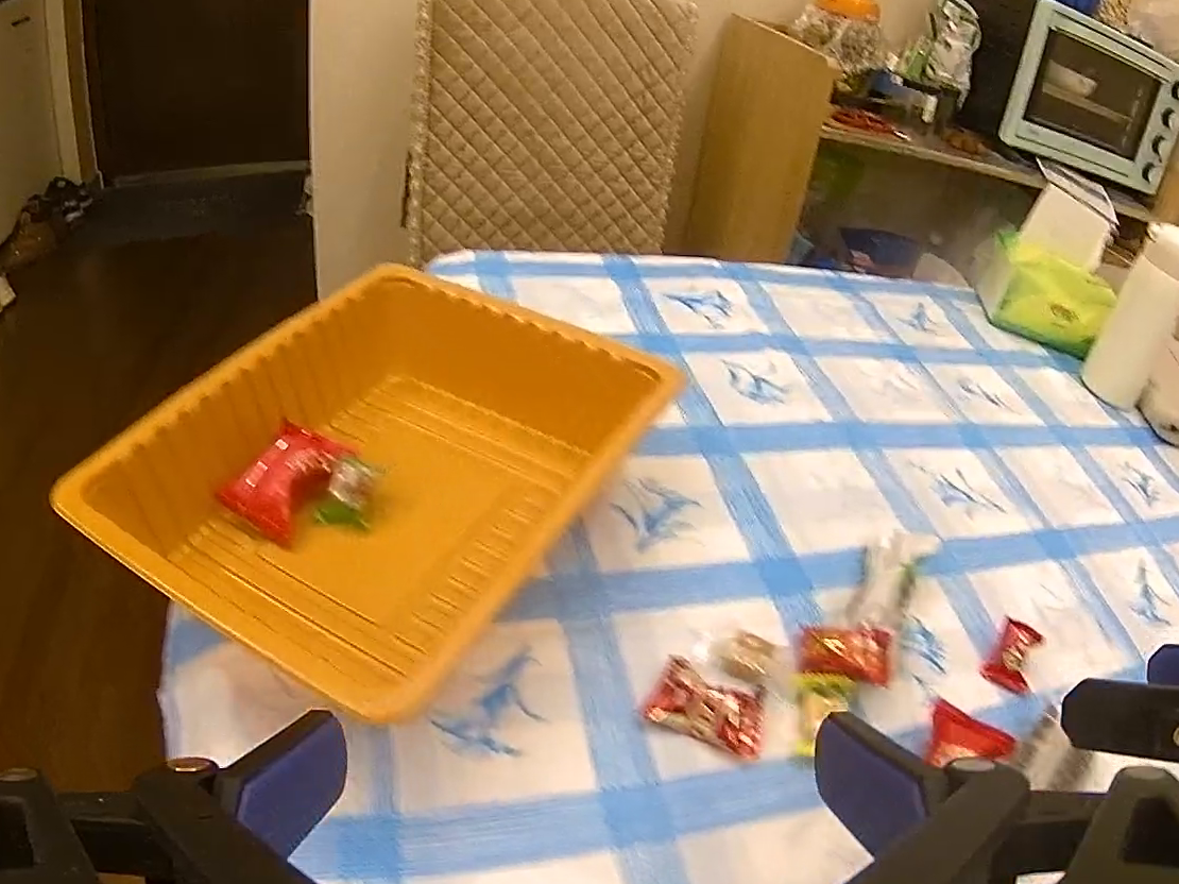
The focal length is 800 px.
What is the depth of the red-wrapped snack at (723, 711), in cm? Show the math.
Physical size ≈ 5.3 cm
Endpoints: (655, 685), (763, 727)
Size in the image = √((763 - 655)² + (727 - 685)²) = 116 px
Depth = focal length · physical size / size in the image = 800 · 5.3 / 116 = 36.6 cm
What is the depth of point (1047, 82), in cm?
106.5
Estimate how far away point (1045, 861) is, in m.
0.079
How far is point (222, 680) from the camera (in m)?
0.335
